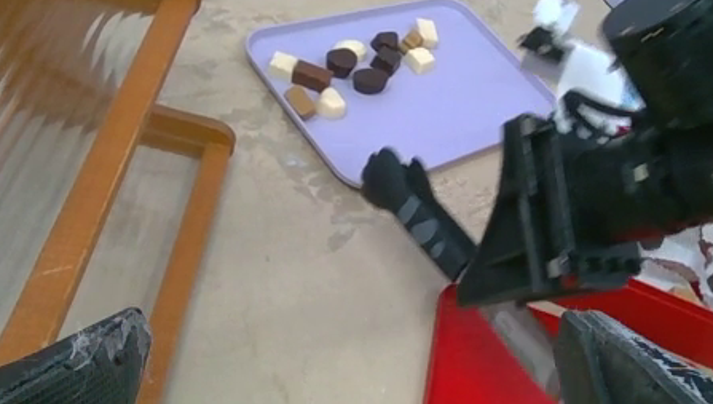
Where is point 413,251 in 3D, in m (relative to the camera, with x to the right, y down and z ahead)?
(0.050, 0.042, 0.587)

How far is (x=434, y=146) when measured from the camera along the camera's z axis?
26.47 inches

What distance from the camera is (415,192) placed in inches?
18.74

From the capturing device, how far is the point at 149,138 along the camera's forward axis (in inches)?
22.46

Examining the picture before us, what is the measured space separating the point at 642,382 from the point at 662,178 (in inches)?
9.82

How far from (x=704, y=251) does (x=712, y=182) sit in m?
0.410

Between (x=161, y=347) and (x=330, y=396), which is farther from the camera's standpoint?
(x=330, y=396)

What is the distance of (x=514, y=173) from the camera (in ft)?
1.274

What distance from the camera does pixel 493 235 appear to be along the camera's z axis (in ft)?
1.329

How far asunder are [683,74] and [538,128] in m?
0.097

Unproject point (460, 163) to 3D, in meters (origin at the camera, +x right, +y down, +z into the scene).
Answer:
(0.103, -0.038, 0.671)

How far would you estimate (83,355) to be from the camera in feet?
0.387

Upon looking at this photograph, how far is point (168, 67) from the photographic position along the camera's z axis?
416mm

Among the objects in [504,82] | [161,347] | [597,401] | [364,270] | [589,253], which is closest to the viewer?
[597,401]

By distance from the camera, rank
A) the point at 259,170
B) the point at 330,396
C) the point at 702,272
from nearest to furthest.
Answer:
the point at 330,396 < the point at 259,170 < the point at 702,272

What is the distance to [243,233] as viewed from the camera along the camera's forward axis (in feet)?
1.809

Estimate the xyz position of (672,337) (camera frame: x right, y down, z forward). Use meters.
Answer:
(0.273, 0.117, 0.571)

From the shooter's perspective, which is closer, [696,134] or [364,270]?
[696,134]

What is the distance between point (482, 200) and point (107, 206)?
0.386m

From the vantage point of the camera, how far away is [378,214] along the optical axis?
603 mm

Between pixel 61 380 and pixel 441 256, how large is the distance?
358mm

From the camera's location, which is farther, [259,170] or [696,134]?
[259,170]

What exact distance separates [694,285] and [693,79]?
1.367ft
